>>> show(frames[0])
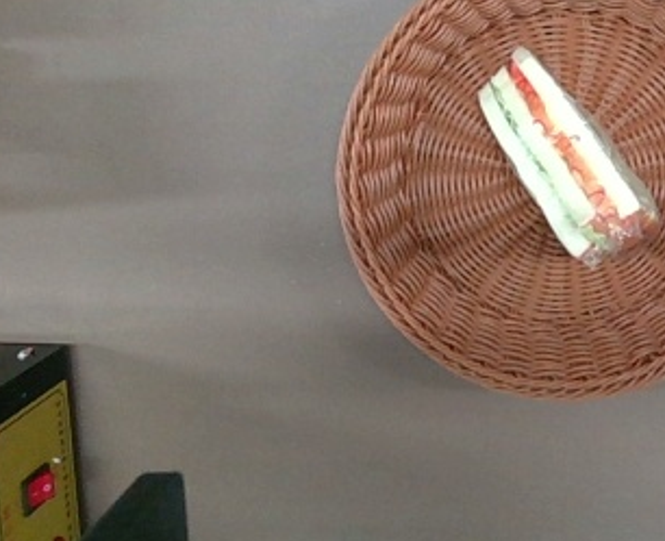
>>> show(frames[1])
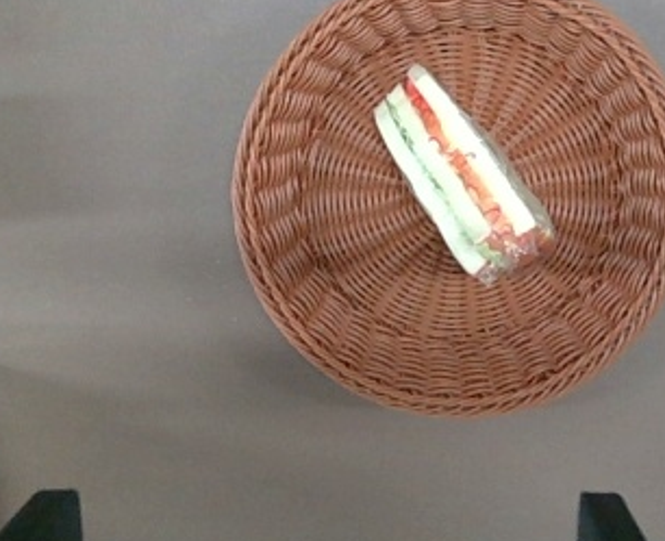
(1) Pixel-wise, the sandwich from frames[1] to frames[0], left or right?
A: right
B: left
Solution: A
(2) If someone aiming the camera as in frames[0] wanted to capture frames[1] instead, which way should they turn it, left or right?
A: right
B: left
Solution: A
